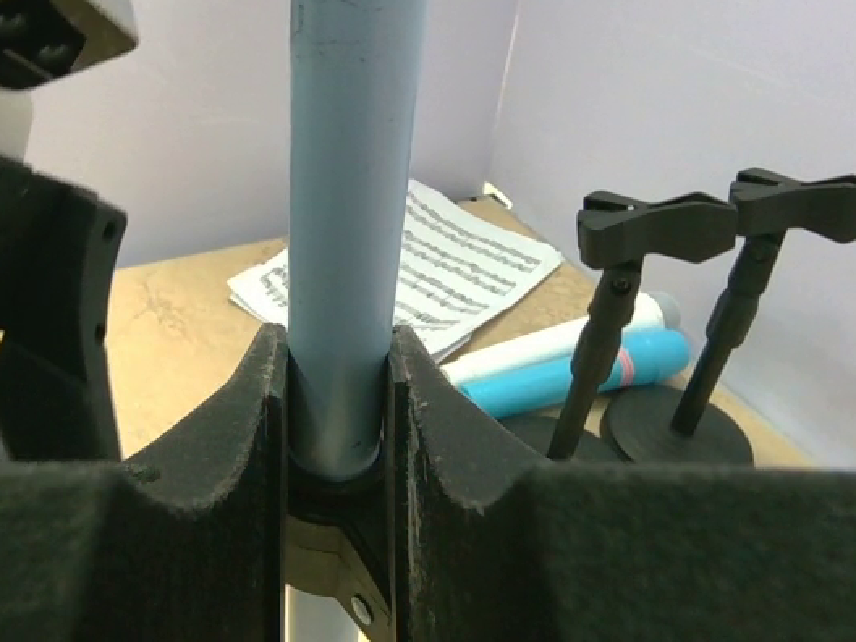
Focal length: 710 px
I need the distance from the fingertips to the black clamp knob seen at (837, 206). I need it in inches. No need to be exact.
approx 15 inches
